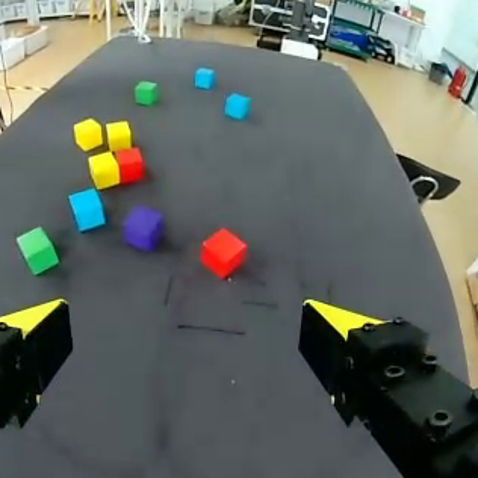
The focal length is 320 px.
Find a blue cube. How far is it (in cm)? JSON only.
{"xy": [85, 203], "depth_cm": 32.1}
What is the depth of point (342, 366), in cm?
7.8
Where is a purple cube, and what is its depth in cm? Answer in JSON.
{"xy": [145, 223], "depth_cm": 30.7}
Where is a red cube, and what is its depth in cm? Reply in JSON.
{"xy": [223, 253], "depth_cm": 29.0}
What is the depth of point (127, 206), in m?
0.36
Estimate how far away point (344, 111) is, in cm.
58.6
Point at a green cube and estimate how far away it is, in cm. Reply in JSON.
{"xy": [38, 250], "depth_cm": 27.0}
